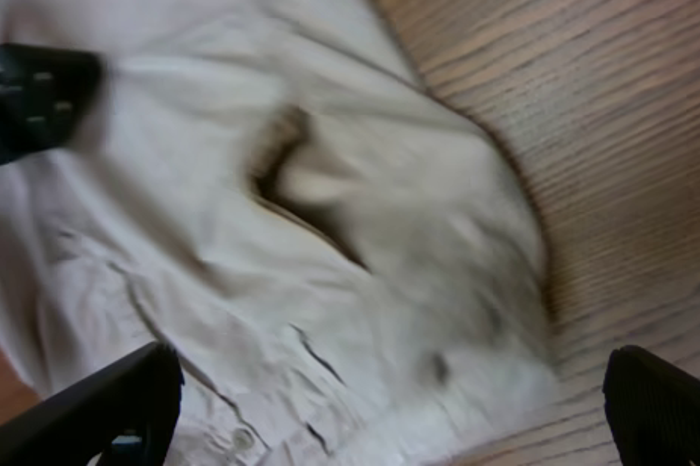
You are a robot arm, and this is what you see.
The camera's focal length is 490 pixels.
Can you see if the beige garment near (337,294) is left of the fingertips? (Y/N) Y
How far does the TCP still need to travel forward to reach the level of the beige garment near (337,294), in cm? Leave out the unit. 18.8
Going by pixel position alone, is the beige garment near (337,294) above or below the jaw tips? above
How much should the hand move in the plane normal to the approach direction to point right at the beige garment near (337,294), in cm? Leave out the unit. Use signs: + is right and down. [-3.6, 12.0]
